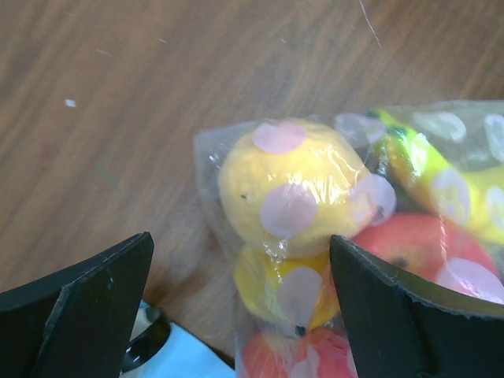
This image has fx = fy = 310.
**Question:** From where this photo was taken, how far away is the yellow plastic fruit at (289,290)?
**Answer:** Approximately 0.152 meters.

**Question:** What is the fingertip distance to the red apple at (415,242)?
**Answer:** Approximately 0.084 meters.

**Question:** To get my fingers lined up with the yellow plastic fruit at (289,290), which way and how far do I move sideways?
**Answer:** About 0.024 meters to the right, I think.

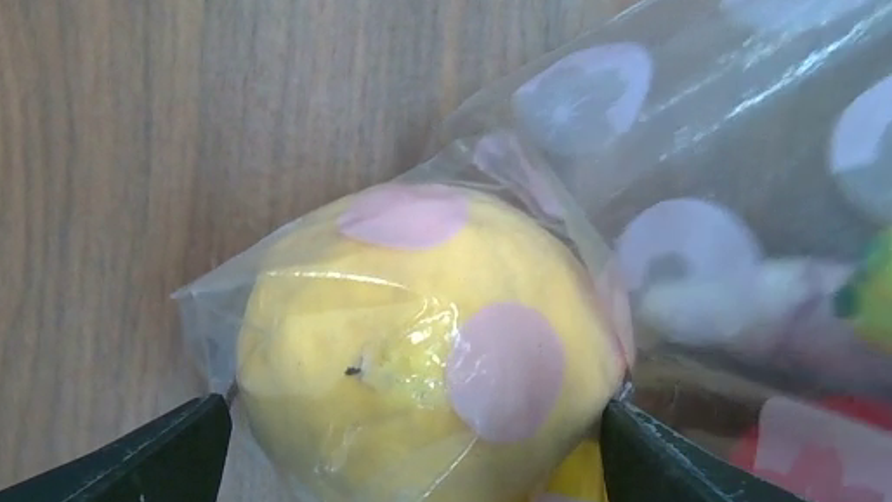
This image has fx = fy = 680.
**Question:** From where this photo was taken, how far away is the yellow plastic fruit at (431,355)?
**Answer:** Approximately 0.120 meters.

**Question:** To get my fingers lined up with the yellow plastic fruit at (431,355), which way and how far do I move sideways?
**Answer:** About 0.005 meters to the right, I think.

